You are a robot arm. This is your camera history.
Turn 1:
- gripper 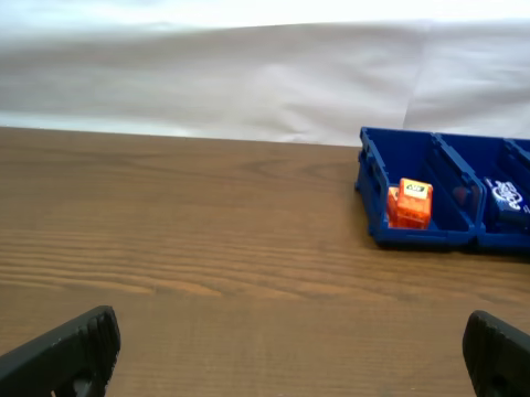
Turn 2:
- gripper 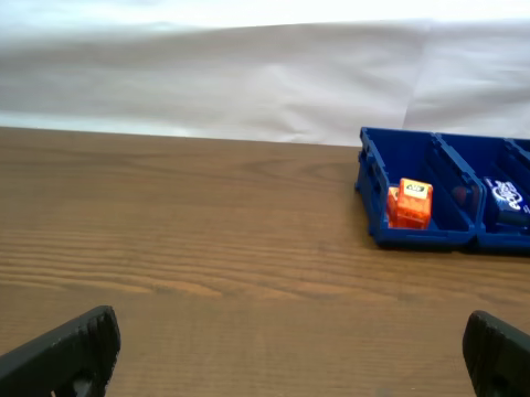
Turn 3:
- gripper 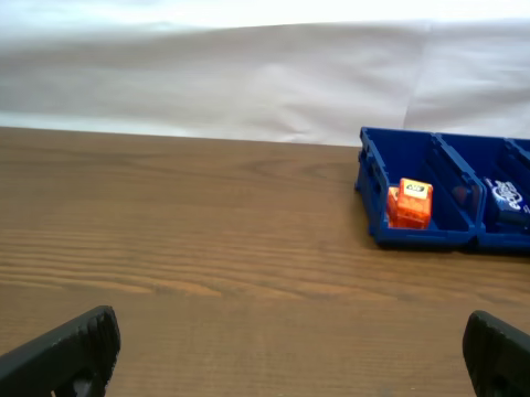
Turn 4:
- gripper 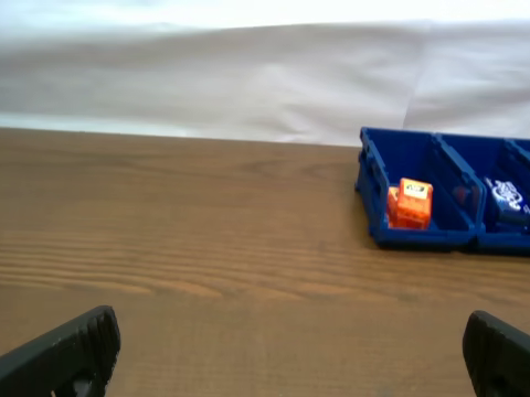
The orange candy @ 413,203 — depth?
38.2 cm

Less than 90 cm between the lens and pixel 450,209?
yes

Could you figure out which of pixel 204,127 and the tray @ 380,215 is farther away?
pixel 204,127

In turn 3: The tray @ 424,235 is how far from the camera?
36.8 cm

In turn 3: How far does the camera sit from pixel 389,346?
28.6 cm

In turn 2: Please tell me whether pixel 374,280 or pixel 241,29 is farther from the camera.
pixel 241,29

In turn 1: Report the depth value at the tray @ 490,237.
36.5 cm

